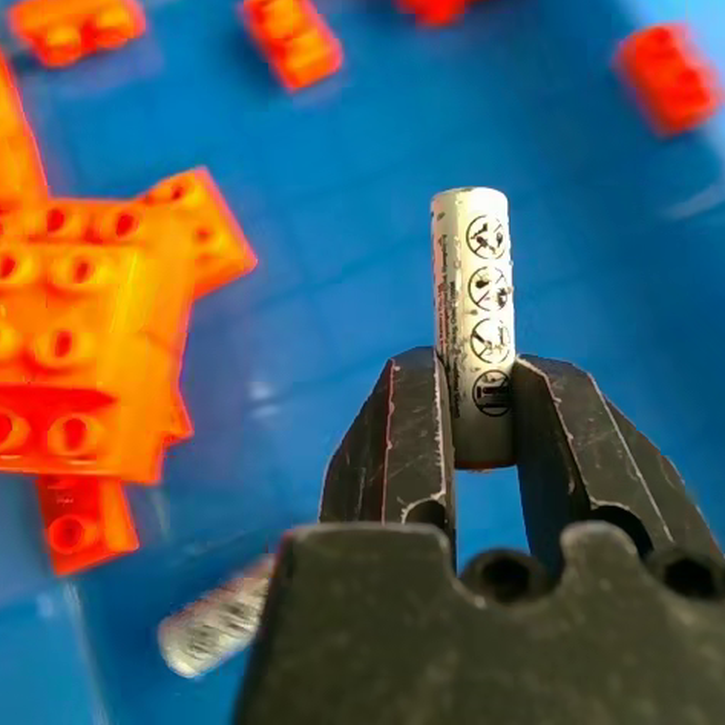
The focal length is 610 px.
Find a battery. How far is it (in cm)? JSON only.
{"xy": [468, 218], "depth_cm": 10.7}
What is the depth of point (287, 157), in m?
0.18
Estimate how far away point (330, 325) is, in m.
0.16
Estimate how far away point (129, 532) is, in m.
0.15
